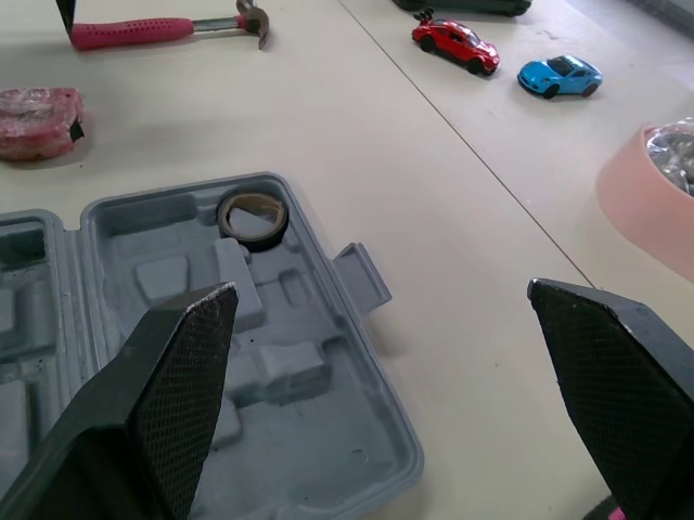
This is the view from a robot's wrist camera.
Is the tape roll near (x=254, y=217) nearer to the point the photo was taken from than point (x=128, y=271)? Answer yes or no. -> no
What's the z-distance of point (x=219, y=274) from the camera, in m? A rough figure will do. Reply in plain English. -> The z-distance from the camera to point (x=219, y=274) is 0.24 m.
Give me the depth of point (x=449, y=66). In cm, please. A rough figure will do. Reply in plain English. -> In camera coordinates, point (x=449, y=66) has a depth of 46 cm.
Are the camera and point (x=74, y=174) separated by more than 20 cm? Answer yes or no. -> yes
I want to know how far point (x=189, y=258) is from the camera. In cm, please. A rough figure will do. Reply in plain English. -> In camera coordinates, point (x=189, y=258) has a depth of 24 cm.
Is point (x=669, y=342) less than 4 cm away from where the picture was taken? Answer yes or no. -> no
